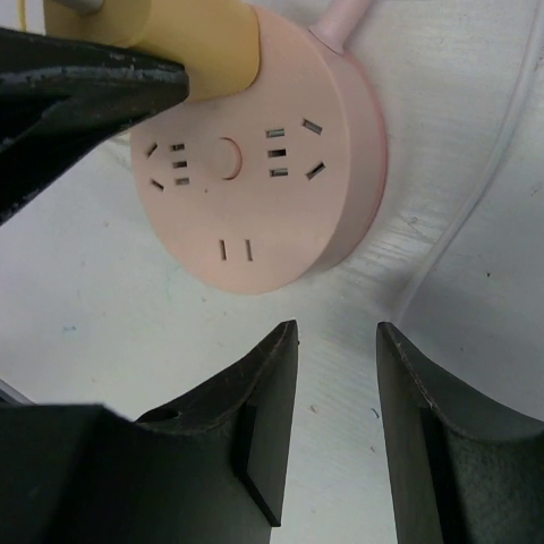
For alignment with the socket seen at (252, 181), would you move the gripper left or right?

left

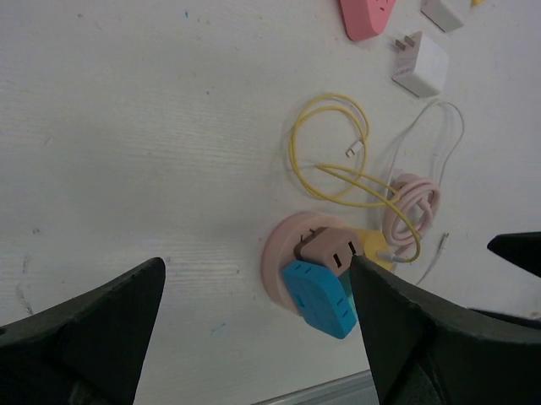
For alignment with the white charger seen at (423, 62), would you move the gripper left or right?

right

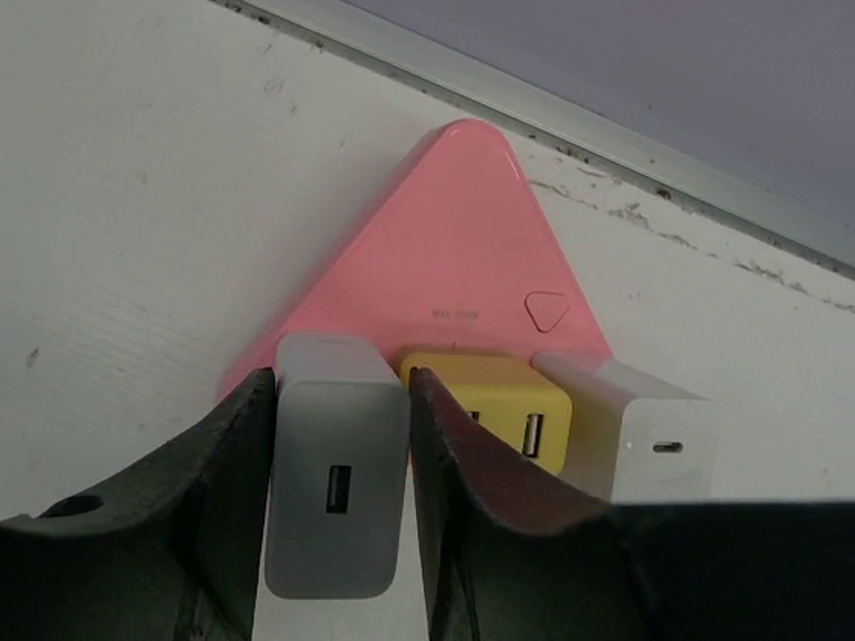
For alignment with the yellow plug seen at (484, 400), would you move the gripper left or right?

right

